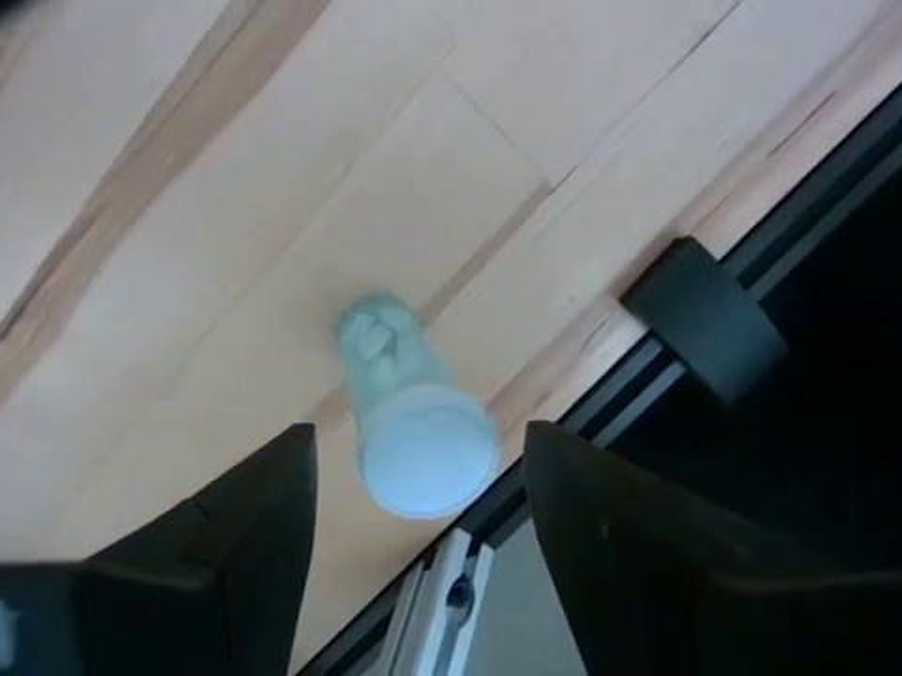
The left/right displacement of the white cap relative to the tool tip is 0.1 cm right.
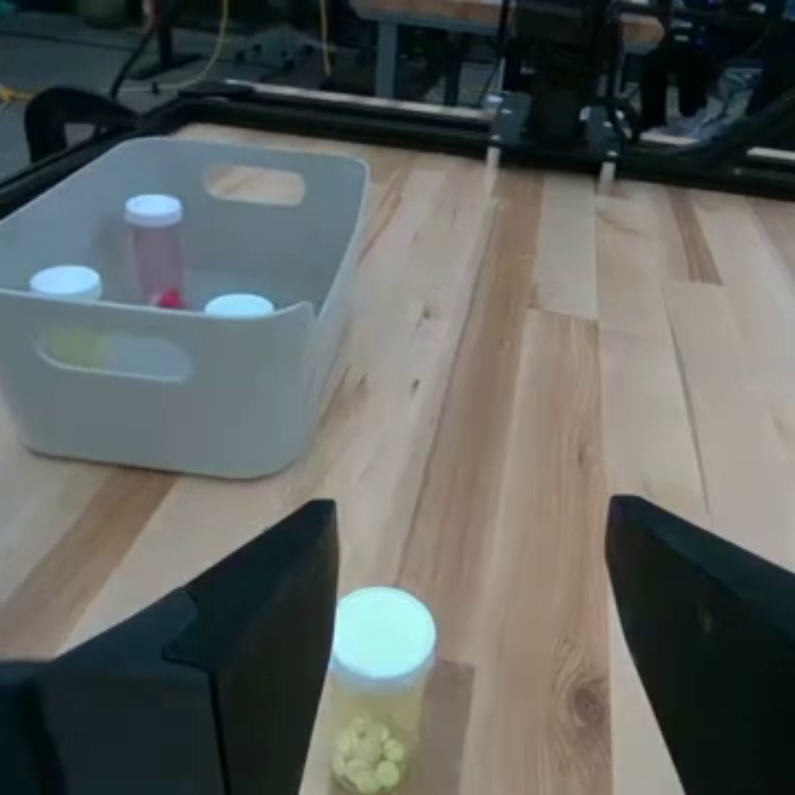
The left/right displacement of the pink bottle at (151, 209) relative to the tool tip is 14.7 cm left.
